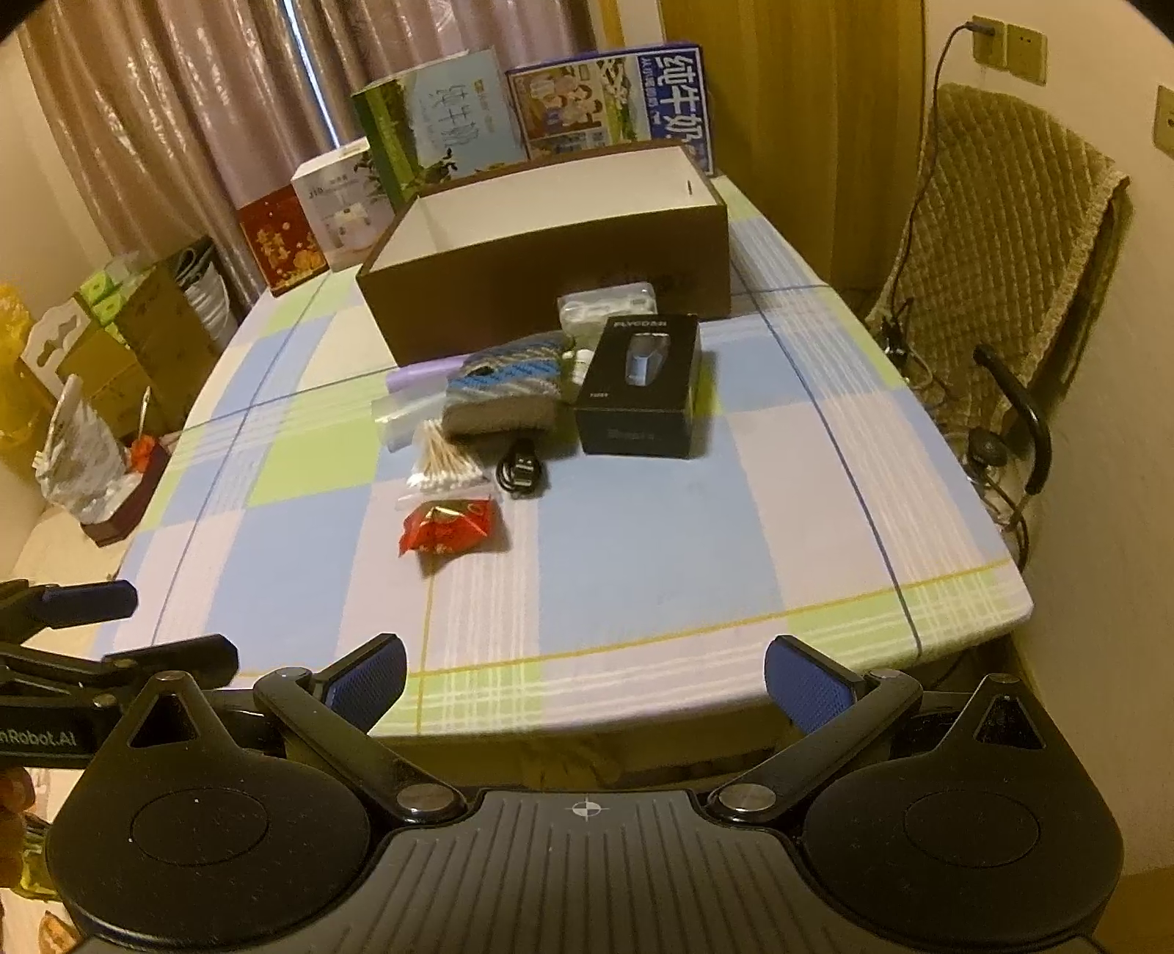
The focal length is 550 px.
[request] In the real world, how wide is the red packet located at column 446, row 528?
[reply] 1.5 in
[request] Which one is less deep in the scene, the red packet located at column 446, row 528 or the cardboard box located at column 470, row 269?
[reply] the red packet
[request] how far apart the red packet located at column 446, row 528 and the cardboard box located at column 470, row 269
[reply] 9.5 in
